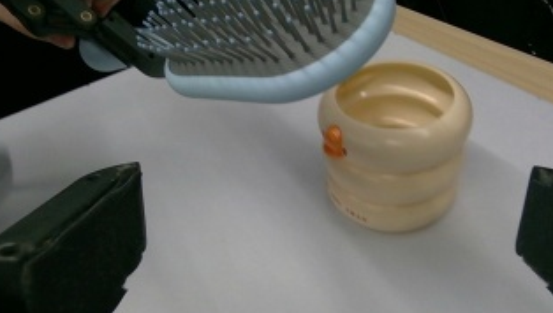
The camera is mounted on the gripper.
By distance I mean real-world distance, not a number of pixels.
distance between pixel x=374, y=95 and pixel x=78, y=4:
20.3cm
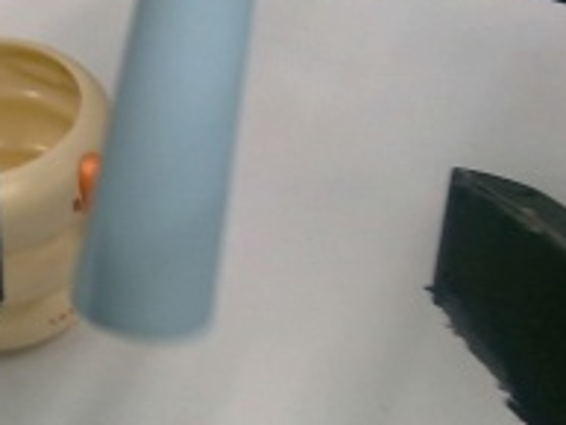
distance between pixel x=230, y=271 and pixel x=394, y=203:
10.3cm
